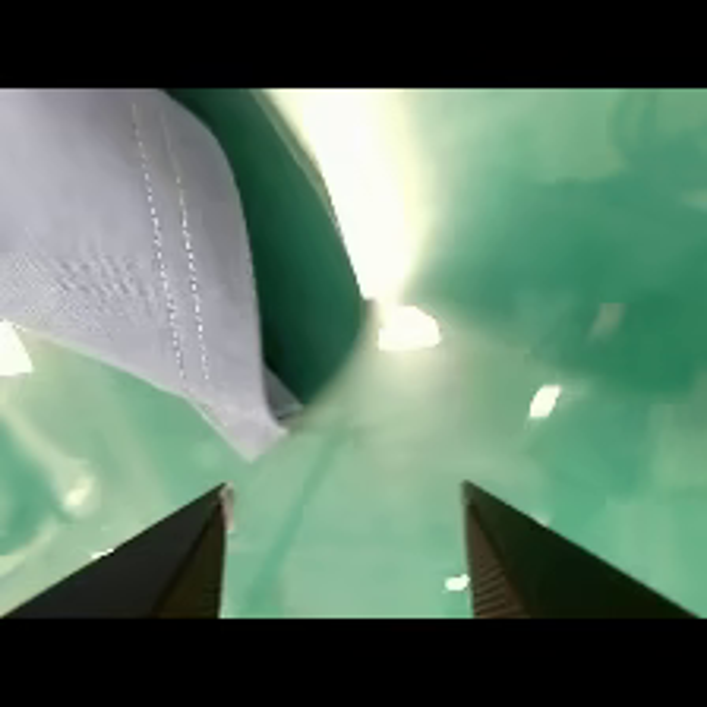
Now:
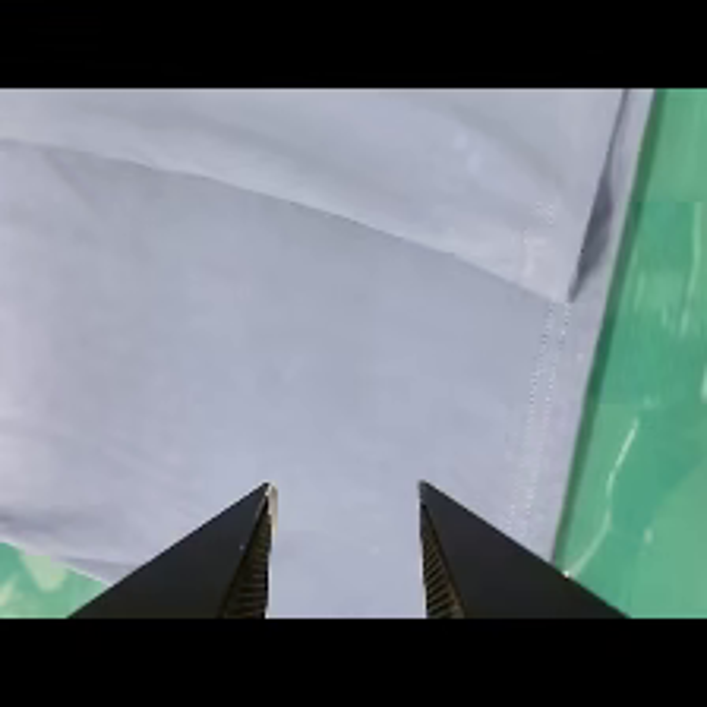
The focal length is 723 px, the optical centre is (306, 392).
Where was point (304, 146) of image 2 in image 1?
out of view
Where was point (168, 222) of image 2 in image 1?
out of view
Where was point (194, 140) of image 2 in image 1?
out of view
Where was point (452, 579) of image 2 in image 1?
on the gripper
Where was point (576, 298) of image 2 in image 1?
out of view
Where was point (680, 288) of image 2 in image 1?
out of view
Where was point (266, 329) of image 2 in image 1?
out of view
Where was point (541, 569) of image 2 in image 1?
on the gripper
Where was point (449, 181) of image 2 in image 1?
out of view
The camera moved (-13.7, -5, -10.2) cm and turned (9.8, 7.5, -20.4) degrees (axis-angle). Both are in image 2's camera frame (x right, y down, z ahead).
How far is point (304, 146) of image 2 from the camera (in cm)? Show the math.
Same point in image 1: out of view, so can't triangulate
Depth ≈ 31.4 cm
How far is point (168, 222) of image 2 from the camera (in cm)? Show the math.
Same point in image 1: out of view, so can't triangulate
Depth ≈ 34.2 cm
